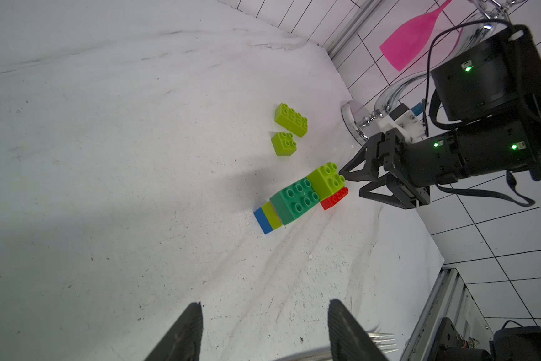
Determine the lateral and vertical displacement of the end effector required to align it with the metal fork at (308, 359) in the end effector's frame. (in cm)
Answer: About 5.3 cm to the right and 18.1 cm down.
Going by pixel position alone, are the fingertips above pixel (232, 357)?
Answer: Yes.
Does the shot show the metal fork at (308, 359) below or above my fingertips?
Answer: The metal fork at (308, 359) appears below the fingertips in the shot.
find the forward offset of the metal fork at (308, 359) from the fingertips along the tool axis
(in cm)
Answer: 7.0 cm along the approach axis.
